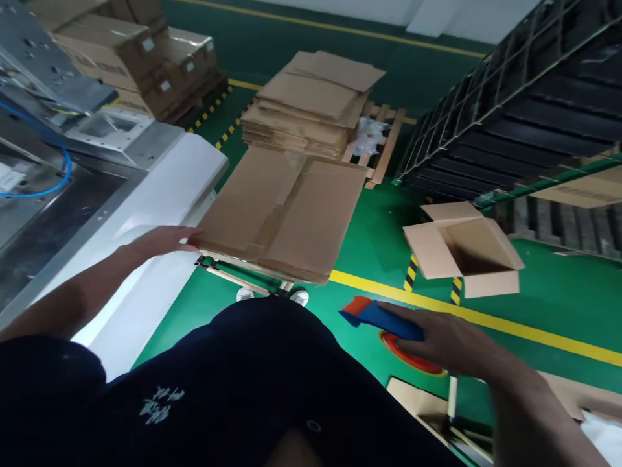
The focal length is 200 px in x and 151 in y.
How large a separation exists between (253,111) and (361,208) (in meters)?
1.320

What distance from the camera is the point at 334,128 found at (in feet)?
4.830

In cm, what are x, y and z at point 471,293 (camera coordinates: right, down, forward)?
(98.7, 50.9, 156.4)

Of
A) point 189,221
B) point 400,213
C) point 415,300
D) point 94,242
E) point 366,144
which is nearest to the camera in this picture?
point 94,242

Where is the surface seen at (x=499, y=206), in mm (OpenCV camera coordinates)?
(1597, -316, 2198)

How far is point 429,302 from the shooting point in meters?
1.546

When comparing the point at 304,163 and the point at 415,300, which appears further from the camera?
the point at 415,300

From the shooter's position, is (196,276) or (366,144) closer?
(196,276)

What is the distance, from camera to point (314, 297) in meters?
1.456

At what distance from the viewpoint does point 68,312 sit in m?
0.228

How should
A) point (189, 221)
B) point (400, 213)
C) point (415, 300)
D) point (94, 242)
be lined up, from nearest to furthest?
point (94, 242)
point (189, 221)
point (415, 300)
point (400, 213)

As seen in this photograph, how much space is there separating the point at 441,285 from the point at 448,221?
2.413 ft

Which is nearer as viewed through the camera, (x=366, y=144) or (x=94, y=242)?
(x=94, y=242)

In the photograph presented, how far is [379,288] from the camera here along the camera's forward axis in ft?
5.454

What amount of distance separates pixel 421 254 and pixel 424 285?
45.2 cm

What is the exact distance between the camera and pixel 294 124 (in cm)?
142.8

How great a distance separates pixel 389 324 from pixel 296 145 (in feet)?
5.073

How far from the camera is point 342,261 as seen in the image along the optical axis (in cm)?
169.4

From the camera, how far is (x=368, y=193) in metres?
1.919

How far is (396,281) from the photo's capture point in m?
1.729

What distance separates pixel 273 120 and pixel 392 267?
5.588ft

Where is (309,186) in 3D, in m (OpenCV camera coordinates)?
(-0.009, -0.164, 0.550)

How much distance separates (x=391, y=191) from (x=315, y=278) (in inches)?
68.09
